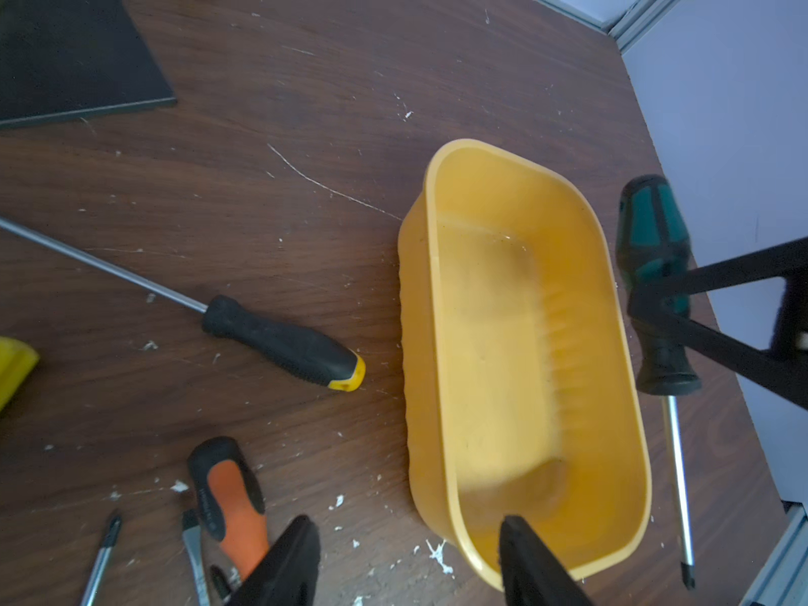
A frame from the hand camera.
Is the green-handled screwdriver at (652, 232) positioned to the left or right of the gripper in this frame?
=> right
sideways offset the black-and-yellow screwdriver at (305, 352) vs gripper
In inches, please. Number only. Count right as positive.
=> -2.1
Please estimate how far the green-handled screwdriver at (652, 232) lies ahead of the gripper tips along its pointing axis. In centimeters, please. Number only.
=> 11.5
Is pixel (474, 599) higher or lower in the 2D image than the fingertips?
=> lower
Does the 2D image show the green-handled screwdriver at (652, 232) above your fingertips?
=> yes
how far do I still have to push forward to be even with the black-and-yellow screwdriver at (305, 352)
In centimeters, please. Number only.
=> 9.5
